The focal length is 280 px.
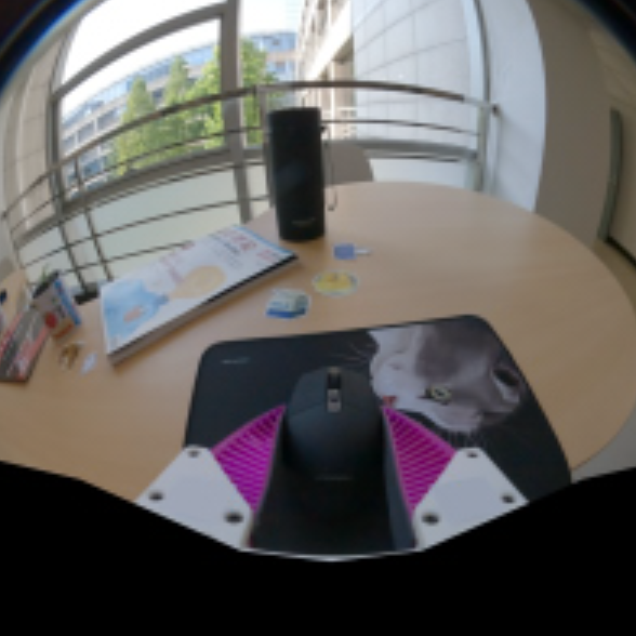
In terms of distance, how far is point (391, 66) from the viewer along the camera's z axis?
4.692 ft

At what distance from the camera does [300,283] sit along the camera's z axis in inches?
13.78

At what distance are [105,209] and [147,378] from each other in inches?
71.17

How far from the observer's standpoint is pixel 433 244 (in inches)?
16.36

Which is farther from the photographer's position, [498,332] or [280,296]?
[280,296]

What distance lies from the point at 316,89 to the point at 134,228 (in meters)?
1.371

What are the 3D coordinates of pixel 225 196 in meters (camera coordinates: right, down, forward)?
(-0.545, -0.698, 1.482)

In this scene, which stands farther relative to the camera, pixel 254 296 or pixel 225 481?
pixel 254 296

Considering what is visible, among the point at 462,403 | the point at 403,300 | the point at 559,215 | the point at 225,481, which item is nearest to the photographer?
the point at 225,481

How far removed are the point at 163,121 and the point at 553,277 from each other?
1805mm

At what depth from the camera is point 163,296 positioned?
1.083 ft

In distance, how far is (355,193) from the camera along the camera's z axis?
25.13 inches

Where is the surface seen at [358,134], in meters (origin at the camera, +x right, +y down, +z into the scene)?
(0.219, -1.033, 1.353)

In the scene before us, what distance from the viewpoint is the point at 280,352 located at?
0.865ft

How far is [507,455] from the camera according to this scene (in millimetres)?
161

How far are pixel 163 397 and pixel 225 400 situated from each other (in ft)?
0.214

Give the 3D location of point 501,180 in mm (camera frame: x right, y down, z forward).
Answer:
(1133, -847, 1332)

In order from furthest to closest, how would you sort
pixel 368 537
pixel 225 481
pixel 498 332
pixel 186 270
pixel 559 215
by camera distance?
pixel 559 215 > pixel 186 270 > pixel 498 332 > pixel 368 537 > pixel 225 481

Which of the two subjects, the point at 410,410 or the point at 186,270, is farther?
the point at 186,270

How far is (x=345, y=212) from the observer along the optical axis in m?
0.536

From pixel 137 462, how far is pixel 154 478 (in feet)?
0.077

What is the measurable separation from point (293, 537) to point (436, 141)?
1908 mm

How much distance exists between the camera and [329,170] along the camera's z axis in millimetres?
1034
